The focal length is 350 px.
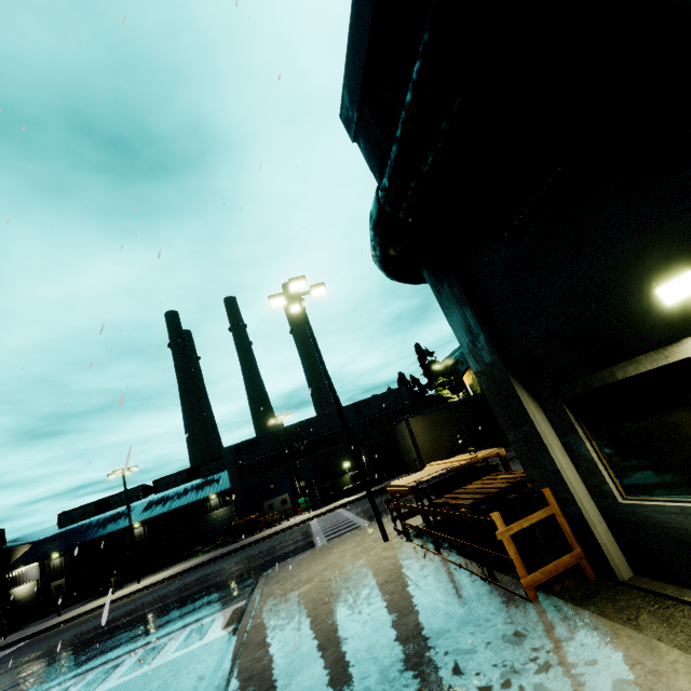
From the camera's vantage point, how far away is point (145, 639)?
1222 cm

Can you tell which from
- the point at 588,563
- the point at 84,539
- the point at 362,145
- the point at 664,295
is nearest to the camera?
the point at 664,295

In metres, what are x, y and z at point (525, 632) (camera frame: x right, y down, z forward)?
(2.28, 3.63, 4.38)

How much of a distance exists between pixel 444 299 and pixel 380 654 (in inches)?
236

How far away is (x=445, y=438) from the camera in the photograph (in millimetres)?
17969

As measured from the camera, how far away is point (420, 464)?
17422mm

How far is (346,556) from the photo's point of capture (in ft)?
38.1

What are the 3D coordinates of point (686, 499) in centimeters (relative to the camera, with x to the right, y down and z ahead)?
(390, 176, 396)

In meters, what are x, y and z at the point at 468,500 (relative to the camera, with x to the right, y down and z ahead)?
(2.53, 3.20, 7.13)

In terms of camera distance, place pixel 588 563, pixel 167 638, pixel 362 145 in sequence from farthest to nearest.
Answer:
pixel 167 638 > pixel 362 145 > pixel 588 563

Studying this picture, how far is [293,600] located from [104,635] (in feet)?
43.4

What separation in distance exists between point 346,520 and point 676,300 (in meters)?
21.7

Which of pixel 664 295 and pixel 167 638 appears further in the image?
pixel 167 638

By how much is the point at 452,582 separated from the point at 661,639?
11.4ft

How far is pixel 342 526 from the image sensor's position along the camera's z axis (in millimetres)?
19922

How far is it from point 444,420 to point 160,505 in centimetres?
3996

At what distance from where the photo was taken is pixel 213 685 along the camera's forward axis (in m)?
6.70

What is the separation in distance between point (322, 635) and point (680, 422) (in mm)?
6750

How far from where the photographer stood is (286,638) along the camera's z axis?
6.98 meters

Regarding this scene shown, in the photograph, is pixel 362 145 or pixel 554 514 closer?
pixel 554 514

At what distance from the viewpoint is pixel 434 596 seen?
629 centimetres

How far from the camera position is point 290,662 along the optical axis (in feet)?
19.5

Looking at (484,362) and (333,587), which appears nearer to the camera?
(484,362)
